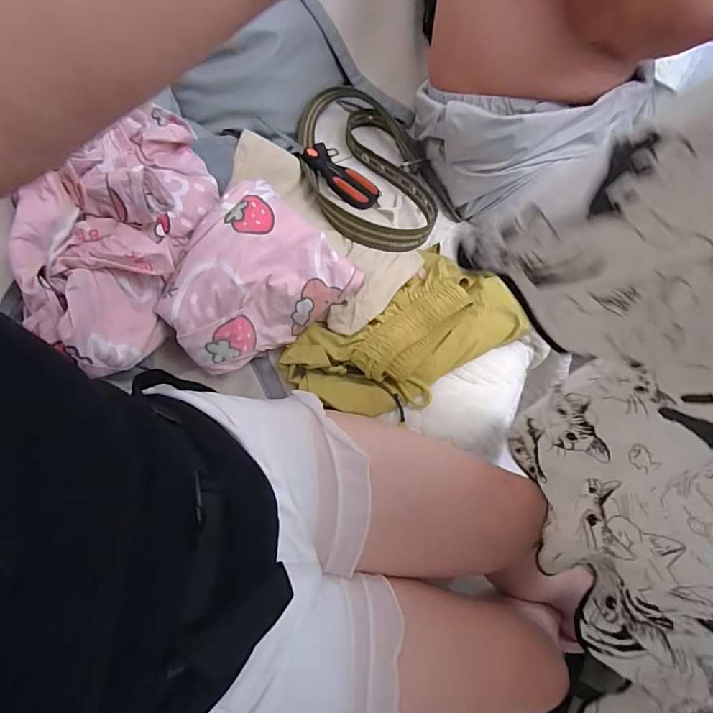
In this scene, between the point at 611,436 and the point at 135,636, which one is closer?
the point at 135,636

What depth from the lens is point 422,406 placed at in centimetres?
59.5

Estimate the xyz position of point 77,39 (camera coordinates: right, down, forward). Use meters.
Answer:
(-0.091, -0.103, 0.150)

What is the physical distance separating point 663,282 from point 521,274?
0.086 metres

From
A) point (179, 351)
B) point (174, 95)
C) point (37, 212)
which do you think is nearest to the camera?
point (37, 212)

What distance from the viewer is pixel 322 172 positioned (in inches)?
27.90

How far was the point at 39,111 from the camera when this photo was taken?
0.525 feet

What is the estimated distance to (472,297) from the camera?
605mm

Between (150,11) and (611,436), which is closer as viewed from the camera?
(150,11)

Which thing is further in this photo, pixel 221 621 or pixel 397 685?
pixel 397 685

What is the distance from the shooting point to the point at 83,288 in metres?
0.464

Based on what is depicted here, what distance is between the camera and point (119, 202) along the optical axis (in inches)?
20.26

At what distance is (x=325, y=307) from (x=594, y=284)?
0.334 m

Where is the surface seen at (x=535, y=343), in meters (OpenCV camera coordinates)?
(0.274, -0.019, 0.706)

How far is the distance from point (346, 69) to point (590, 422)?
690 millimetres

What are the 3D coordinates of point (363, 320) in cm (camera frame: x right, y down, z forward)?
(0.9, -4.6, 59.1)

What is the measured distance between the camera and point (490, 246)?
0.959ft

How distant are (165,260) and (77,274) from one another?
0.308 feet

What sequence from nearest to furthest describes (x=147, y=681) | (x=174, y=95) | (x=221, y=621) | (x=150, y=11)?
(x=150, y=11), (x=147, y=681), (x=221, y=621), (x=174, y=95)

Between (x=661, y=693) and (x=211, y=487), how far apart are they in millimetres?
460

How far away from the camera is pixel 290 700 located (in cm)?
40.5

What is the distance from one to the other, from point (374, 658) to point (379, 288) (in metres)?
0.408

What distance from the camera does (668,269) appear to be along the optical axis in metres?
0.282
